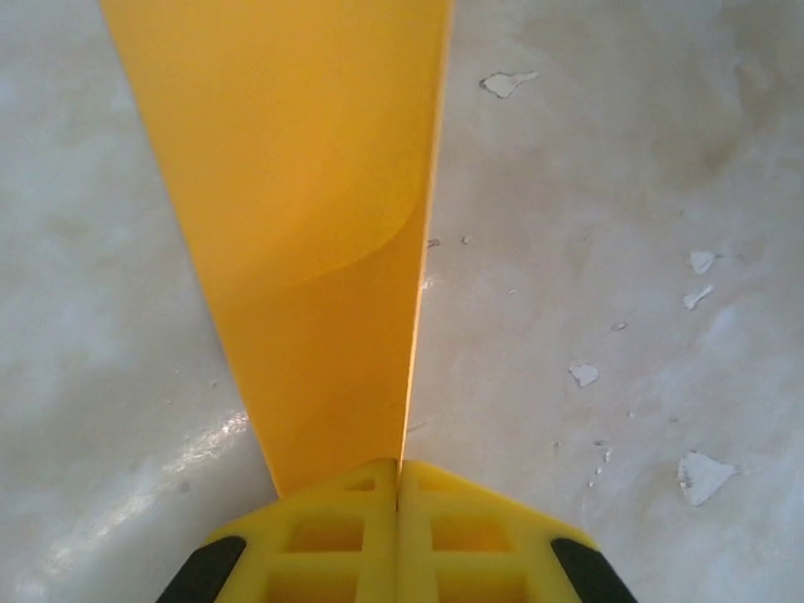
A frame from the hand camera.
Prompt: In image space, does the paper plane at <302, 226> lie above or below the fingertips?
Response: Above.

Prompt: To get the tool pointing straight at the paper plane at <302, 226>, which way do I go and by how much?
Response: Left by 0.9 inches, up by 1.5 inches.

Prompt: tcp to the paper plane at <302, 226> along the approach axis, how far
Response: Around 1.6 inches.

